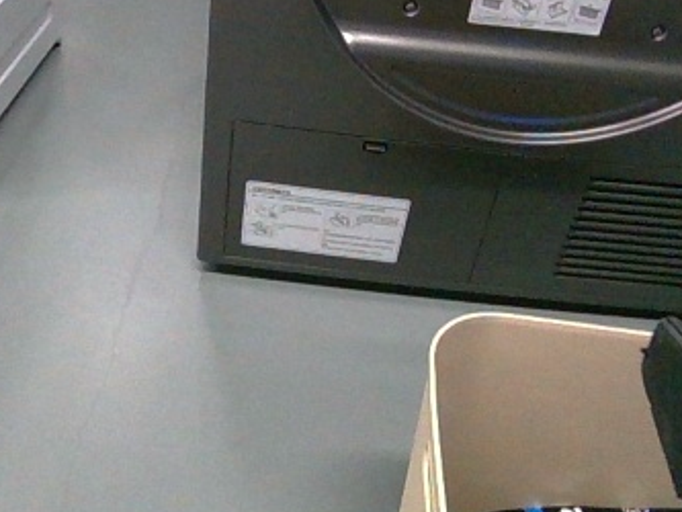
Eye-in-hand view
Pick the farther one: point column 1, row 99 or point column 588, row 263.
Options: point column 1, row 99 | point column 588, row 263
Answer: point column 1, row 99
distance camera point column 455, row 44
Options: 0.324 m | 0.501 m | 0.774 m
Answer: 0.774 m
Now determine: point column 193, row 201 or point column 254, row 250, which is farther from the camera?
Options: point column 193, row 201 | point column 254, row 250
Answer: point column 193, row 201
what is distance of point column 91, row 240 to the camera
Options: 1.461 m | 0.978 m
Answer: 0.978 m
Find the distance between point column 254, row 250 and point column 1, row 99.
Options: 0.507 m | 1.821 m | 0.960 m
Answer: 0.507 m
